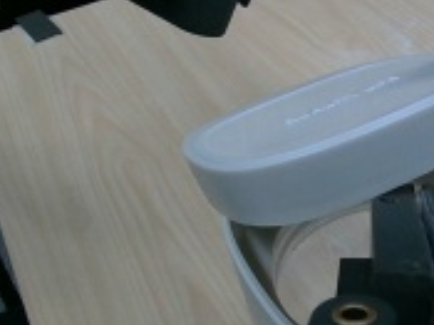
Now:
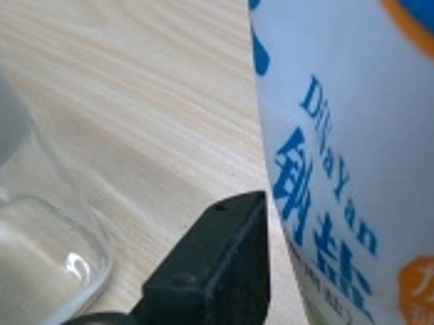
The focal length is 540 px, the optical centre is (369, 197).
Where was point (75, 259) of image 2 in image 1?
out of view
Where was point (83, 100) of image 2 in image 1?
out of view
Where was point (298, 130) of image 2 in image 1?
out of view
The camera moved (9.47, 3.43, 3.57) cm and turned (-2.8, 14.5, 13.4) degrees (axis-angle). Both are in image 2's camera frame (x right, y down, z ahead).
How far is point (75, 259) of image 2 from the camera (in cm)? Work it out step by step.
In image 1: out of view, so can't triangulate
Depth: about 19.1 cm
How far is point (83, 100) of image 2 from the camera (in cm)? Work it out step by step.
In image 1: out of view, so can't triangulate
Depth: about 24.5 cm
